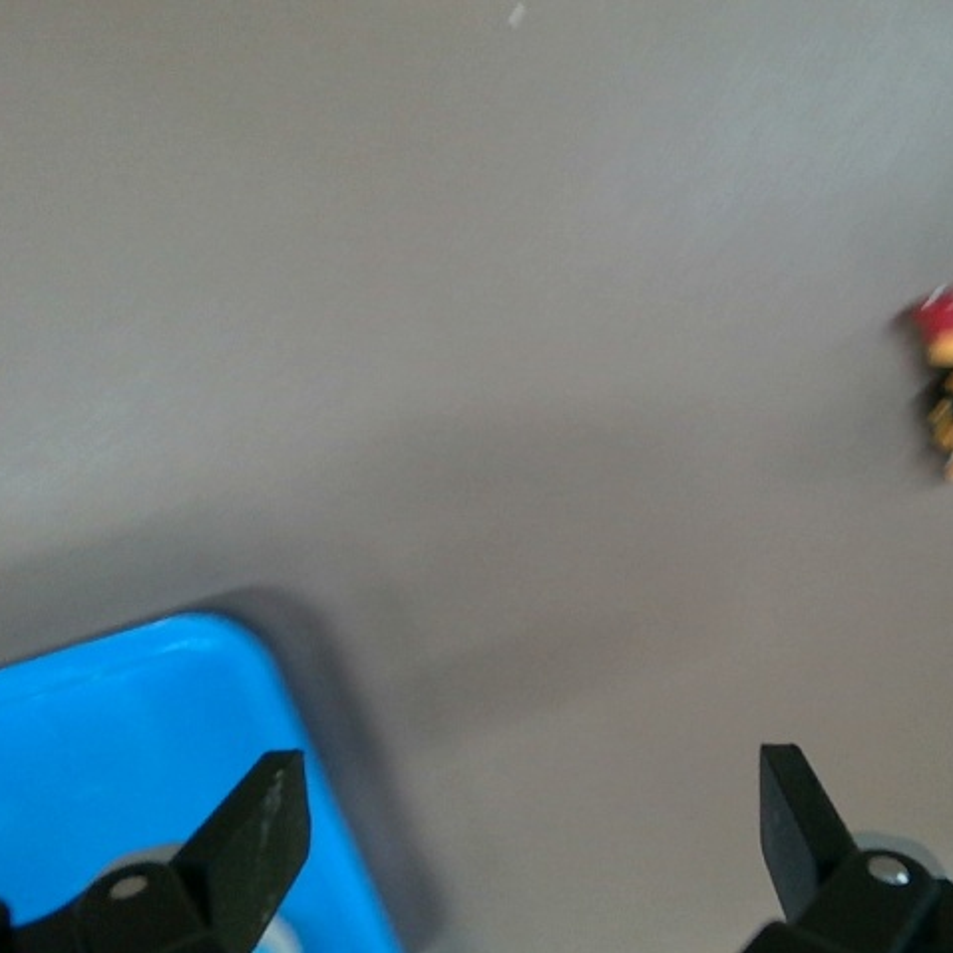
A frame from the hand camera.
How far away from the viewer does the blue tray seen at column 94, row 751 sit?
Roughly 38.2 cm from the viewpoint.
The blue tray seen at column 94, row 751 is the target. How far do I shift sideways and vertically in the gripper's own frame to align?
Move the gripper 23.2 cm to the left and 10.0 cm down.
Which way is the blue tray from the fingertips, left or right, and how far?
Estimate: 23.2 cm to the left.
